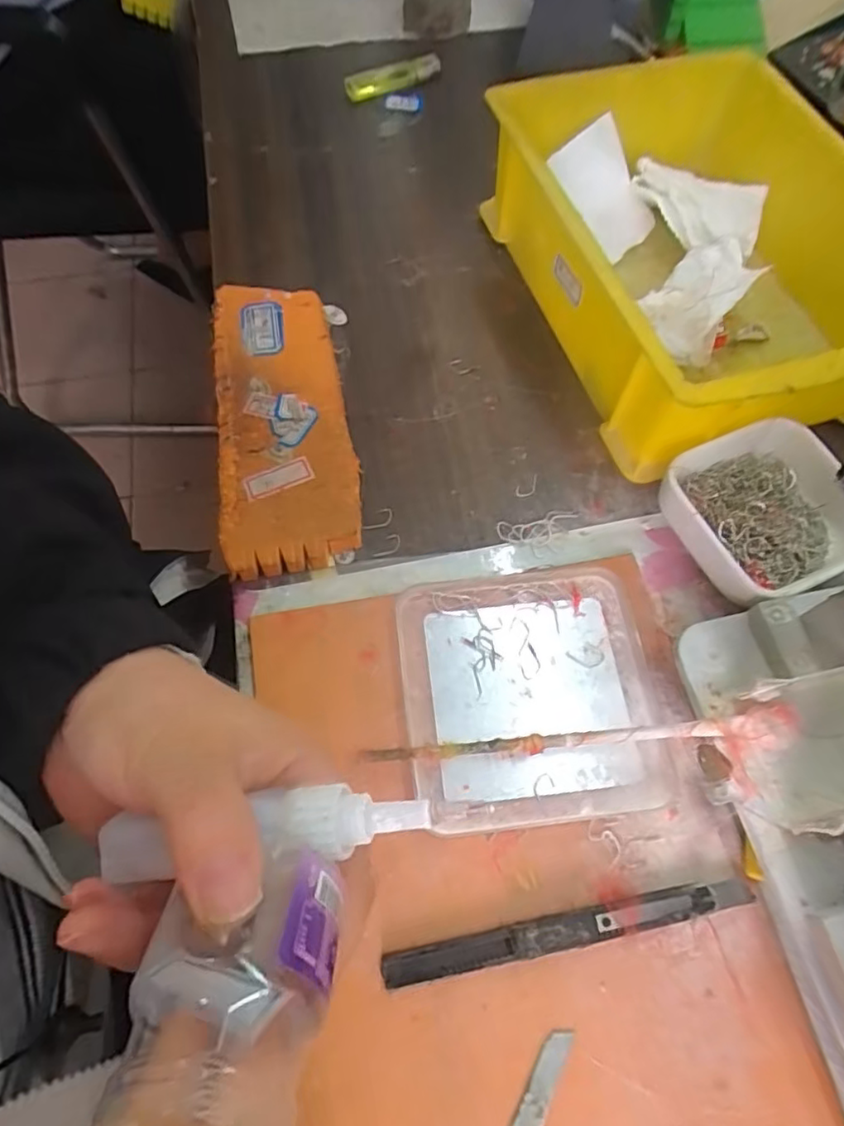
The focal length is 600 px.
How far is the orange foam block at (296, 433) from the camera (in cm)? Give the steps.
Edge pixels: (281, 290), (293, 574)
Physical size across the line of sight ≈ 15.4 cm
Size in pixels = sqrt((293 - 281)^2 + (574 - 290)^2) = 284 px
Depth = focal length * physical size / size in pixels = 600 * 15.4 / 284 = 32.5 cm
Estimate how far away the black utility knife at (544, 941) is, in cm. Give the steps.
Edge pixels: (381, 974), (750, 889)
Physical size across the line of sight ≈ 14.2 cm
Size in pixels = sqrt((750 - 381)^2 + (974 - 889)^2) = 379 px
Depth = focal length * physical size / size in pixels = 600 * 14.2 / 379 = 22.5 cm
